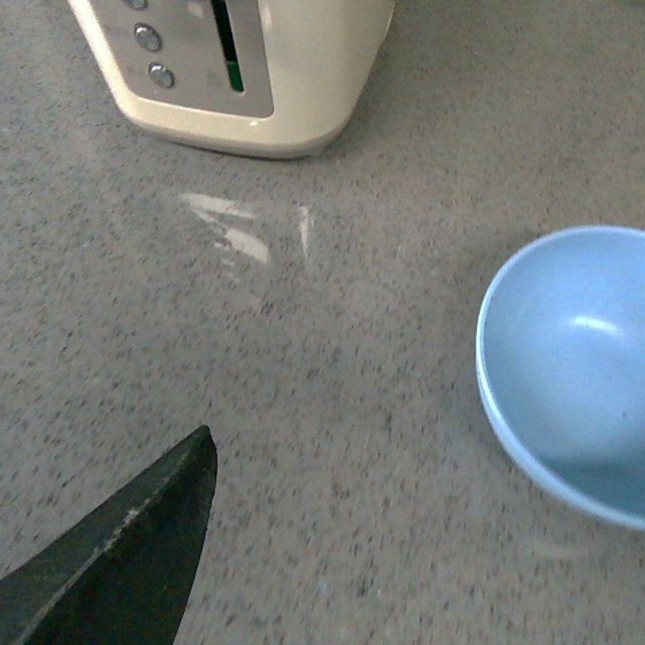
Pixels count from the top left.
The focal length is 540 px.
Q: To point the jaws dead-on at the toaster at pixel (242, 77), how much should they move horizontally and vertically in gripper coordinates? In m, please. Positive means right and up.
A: (-0.079, 0.046)
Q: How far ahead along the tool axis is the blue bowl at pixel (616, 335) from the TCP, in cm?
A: 15.3
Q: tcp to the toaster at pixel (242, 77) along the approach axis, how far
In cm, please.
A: 21.4
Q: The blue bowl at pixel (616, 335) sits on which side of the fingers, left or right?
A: right
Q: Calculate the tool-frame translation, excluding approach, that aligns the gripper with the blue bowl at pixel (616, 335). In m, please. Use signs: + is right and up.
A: (0.107, -0.067)
